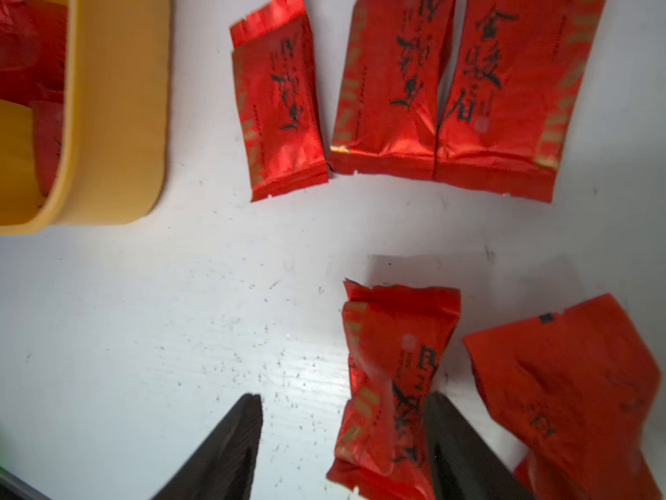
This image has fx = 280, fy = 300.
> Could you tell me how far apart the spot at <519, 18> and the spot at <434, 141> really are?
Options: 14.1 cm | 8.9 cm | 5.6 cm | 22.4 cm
5.6 cm
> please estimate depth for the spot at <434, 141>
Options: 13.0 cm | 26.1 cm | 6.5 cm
13.0 cm
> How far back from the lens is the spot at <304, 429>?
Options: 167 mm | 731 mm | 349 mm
167 mm
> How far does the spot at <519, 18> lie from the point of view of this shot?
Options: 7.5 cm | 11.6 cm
11.6 cm
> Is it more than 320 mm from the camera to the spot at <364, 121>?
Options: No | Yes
No
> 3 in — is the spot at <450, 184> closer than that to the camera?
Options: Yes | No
No
